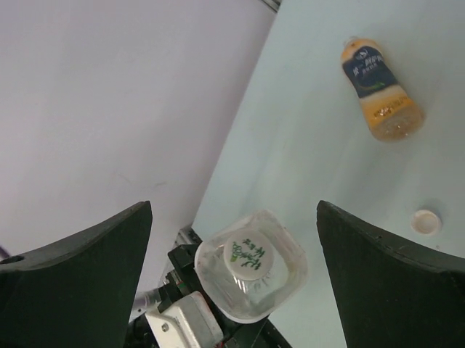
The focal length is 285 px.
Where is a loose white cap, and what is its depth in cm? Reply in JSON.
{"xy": [426, 221], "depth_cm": 35.5}
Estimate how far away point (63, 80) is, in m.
0.636
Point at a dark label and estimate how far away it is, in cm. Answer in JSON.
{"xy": [378, 87], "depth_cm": 39.7}
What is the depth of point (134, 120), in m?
0.739
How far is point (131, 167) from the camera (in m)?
0.769
